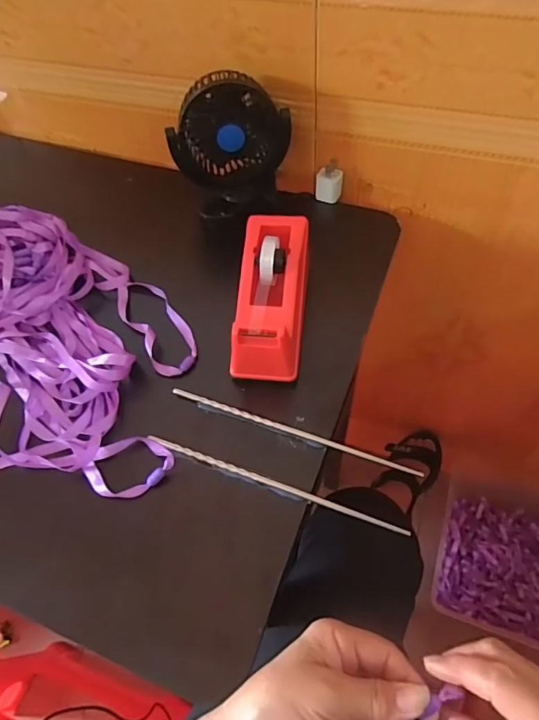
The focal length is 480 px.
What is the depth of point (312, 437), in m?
0.403
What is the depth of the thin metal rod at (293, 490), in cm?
38.3
